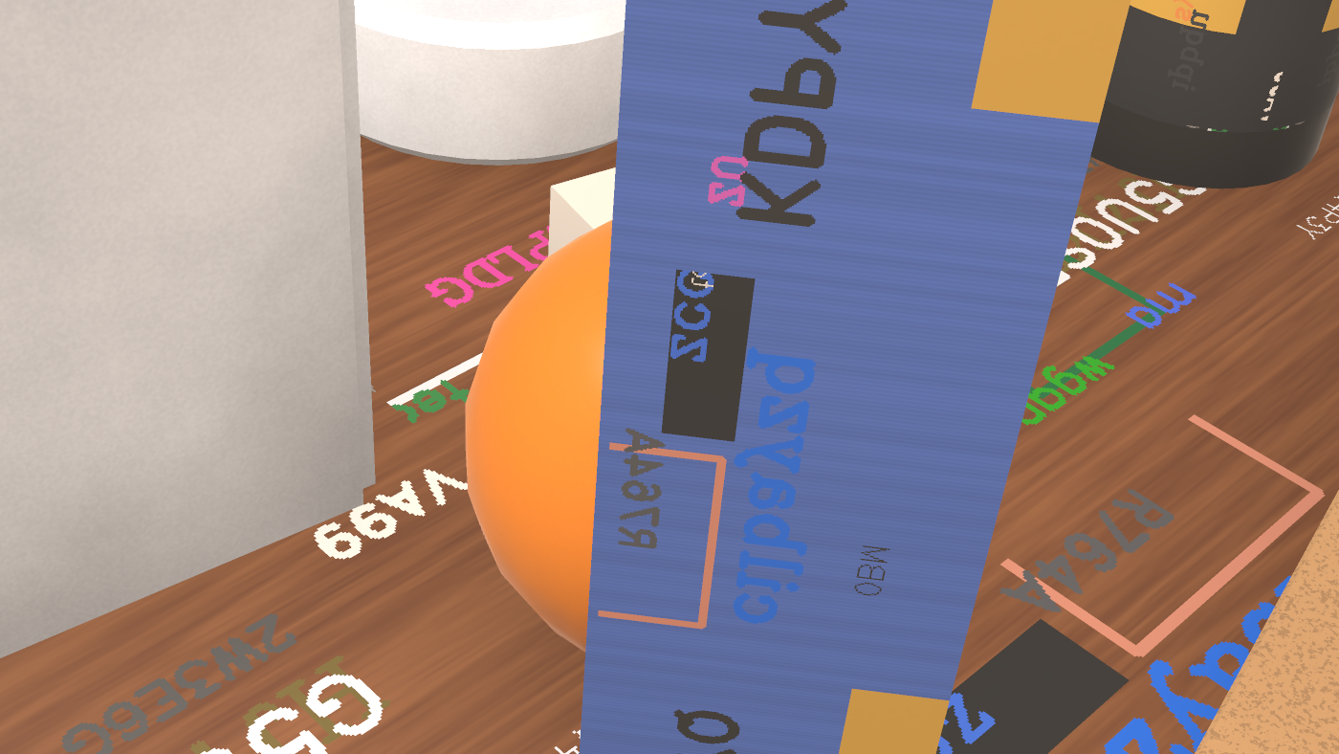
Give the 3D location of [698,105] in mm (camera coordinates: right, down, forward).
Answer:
(2, -22, 145)

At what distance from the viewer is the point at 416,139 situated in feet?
1.275

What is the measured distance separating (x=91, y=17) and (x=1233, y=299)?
0.800 feet

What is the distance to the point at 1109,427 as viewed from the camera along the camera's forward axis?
341 mm

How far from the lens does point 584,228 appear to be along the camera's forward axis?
0.322 metres

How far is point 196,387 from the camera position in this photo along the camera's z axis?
273mm

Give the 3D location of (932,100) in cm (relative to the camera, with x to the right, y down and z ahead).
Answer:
(2.1, -2.2, 14.3)

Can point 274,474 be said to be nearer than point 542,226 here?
Yes

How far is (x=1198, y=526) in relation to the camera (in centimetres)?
32.2

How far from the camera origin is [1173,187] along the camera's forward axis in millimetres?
409

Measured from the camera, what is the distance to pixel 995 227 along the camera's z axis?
0.150 meters

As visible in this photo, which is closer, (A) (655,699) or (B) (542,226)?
(A) (655,699)

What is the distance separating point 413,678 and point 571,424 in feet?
0.198

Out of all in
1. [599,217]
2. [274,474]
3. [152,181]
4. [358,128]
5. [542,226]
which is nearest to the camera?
[152,181]

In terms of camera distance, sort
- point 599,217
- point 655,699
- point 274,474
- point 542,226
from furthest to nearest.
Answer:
point 542,226 > point 599,217 > point 274,474 > point 655,699

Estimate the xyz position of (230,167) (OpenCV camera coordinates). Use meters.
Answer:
(-0.062, -0.030, 0.254)

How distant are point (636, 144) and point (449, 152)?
24.7 centimetres

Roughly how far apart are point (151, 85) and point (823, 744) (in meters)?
0.125

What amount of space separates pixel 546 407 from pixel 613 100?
6.22 inches

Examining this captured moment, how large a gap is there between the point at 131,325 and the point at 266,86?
0.132ft

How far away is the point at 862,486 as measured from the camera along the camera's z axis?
0.169 metres

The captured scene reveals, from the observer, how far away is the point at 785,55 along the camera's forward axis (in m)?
0.141

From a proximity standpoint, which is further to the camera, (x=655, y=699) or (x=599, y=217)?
(x=599, y=217)
